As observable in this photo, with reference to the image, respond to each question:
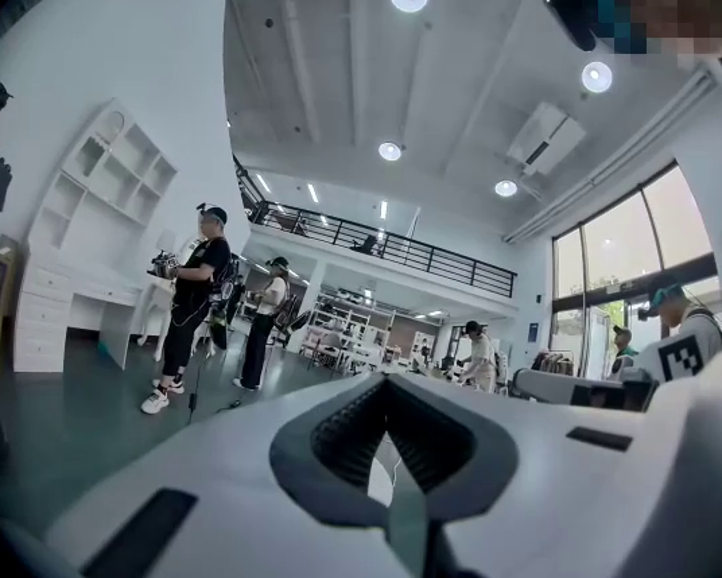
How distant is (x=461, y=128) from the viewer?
12.128 feet

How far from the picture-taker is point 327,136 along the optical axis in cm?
545.3

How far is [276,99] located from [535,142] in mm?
6694

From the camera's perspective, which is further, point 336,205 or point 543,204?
point 336,205

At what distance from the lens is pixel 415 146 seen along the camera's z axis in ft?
15.59

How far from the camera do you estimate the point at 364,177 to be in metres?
5.70

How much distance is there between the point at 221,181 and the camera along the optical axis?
7.360 ft

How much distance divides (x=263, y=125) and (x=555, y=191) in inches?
347.69

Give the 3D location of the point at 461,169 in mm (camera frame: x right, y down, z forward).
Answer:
(2794, -3395, 4725)

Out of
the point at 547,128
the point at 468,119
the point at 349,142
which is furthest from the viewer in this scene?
the point at 349,142

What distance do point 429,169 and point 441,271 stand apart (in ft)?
10.55

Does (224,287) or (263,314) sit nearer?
(224,287)

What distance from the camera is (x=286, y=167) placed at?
599.2cm

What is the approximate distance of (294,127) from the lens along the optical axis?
522.6 centimetres

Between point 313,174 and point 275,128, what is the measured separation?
214.1 centimetres

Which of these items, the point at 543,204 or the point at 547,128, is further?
the point at 543,204

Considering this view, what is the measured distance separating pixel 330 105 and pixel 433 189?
3.85 m

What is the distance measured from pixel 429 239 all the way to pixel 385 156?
8.791ft

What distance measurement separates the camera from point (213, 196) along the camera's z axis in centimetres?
221.0

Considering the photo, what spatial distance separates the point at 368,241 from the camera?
18.895ft

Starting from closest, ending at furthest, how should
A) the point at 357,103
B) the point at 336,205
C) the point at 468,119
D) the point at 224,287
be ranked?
the point at 224,287 < the point at 468,119 < the point at 357,103 < the point at 336,205

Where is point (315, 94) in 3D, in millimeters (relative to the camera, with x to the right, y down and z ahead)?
(-1375, -5209, 4111)

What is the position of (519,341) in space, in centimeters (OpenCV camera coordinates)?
(385.9, 137.8, 409.2)
